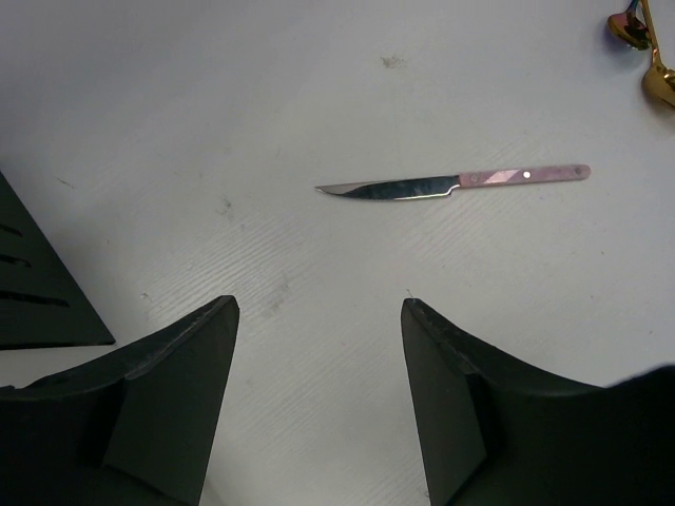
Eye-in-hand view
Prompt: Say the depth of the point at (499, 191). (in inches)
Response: It's 13.7 inches away.

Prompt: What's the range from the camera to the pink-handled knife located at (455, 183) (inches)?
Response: Depth: 13.7 inches.

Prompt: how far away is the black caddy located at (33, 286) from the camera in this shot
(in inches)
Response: That's 10.1 inches.

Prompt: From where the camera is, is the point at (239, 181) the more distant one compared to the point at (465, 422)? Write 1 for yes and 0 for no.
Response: 1

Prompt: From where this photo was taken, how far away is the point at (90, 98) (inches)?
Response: It's about 13.7 inches away.

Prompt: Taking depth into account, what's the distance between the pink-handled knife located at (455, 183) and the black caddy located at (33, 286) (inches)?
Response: My estimate is 12.4 inches.

